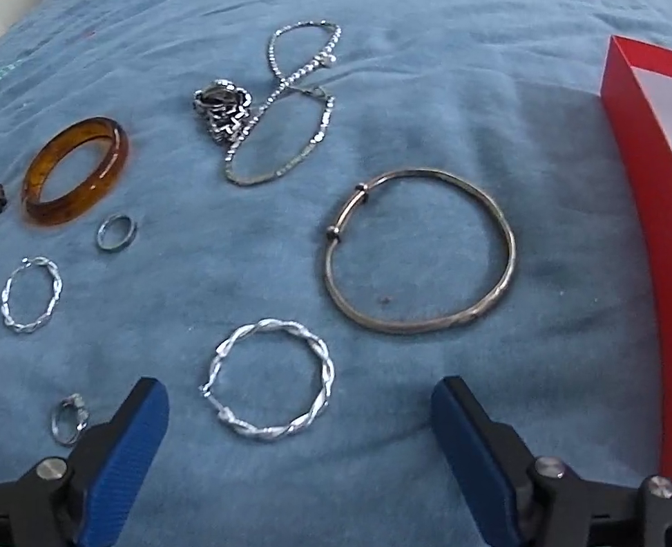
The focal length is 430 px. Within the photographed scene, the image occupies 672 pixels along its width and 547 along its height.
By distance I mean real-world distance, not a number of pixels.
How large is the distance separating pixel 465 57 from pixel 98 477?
0.252 m

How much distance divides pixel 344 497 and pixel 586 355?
0.085 m

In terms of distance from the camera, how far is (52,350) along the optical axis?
0.149 metres

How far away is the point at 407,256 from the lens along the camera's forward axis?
14.5 centimetres

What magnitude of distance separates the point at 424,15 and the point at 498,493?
296mm

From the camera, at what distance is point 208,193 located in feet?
0.591

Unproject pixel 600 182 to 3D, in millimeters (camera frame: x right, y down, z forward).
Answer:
(113, -38, 152)

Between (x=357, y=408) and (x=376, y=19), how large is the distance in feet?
0.850

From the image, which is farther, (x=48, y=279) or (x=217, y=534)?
(x=48, y=279)

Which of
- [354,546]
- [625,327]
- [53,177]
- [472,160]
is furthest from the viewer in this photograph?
[53,177]

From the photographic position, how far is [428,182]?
16.2 centimetres

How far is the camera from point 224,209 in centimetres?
17.3

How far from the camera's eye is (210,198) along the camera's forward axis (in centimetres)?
17.9

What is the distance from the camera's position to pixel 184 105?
0.224 m

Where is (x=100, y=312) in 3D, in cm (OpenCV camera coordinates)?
(-9.6, 1.6, 15.5)

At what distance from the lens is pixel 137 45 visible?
0.988ft

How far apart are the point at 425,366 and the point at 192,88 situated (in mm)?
211

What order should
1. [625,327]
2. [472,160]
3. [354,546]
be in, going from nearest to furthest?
[354,546], [625,327], [472,160]

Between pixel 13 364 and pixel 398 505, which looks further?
pixel 13 364

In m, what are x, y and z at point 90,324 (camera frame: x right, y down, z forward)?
(-0.100, 0.021, 0.153)

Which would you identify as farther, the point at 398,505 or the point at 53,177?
the point at 53,177

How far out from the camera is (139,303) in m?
0.154
